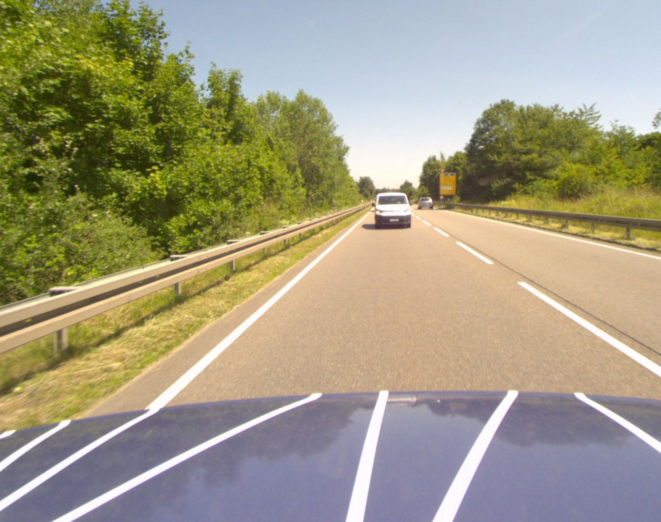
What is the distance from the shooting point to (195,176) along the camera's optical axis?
11.2 metres

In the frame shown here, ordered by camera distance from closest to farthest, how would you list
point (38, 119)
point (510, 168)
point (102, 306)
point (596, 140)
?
point (102, 306) → point (38, 119) → point (596, 140) → point (510, 168)

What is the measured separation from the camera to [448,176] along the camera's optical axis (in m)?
57.3

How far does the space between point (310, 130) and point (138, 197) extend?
32020 mm

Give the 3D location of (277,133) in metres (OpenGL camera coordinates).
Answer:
(-5.14, 12.77, -37.93)

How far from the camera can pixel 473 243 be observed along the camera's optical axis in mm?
12019

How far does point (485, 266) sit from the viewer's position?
8215mm

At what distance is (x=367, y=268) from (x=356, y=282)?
1.50m

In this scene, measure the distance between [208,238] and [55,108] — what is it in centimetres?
488

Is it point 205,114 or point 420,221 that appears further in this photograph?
point 420,221

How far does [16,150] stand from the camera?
261 inches

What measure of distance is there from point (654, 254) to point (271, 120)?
35952mm

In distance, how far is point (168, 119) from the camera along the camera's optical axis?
10.5 m

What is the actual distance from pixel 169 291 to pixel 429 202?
135 ft

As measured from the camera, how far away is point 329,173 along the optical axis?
132ft

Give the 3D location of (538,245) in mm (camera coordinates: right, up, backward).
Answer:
(6416, 429, -10988)

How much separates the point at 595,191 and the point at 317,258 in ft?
61.3

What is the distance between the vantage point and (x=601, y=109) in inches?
1217

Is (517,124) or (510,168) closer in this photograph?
(517,124)

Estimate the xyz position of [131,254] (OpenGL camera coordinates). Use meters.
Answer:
(-3.78, 0.19, -8.13)

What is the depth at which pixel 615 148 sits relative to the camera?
26.4 m

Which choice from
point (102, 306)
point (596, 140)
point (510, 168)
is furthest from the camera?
point (510, 168)

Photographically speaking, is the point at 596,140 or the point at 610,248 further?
the point at 596,140
